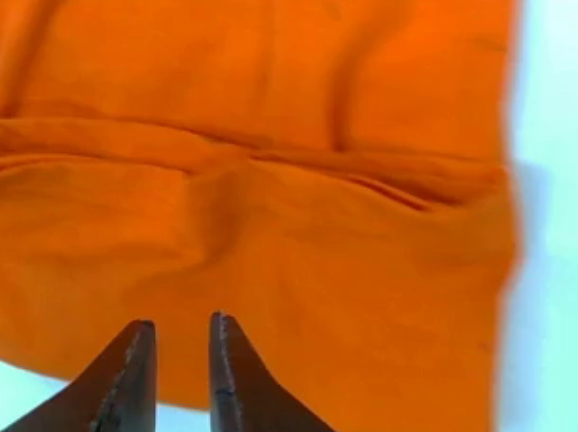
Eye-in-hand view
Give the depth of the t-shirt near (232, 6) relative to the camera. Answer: That's 24.2 cm.
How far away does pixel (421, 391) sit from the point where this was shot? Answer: 24.0 cm, roughly.
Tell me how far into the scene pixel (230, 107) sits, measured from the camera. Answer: About 24.8 cm from the camera.
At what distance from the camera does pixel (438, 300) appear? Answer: 23.5 cm, roughly.
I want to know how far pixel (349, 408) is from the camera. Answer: 24.7 cm.
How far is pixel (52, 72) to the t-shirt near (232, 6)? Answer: I'd say 7.4 cm.
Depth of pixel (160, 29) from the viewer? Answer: The camera is 25.1 cm from pixel (160, 29).
